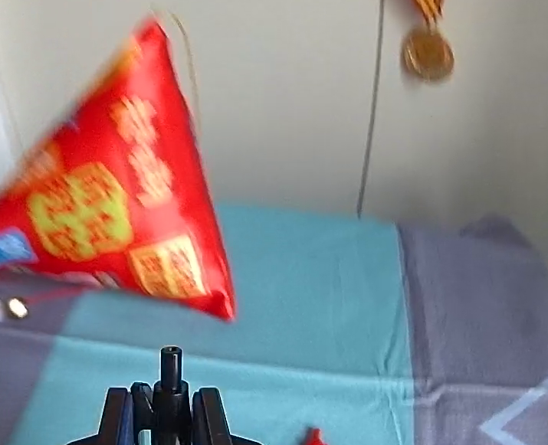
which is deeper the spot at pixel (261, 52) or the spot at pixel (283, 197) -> The spot at pixel (283, 197), it's more distant.
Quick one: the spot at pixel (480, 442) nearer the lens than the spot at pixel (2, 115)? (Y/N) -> Y
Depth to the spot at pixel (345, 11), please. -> About 0.509 m from the camera.
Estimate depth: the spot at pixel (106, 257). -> The camera is 0.294 m from the spot at pixel (106, 257).
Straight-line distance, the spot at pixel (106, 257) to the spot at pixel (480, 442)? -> About 0.278 m apart.
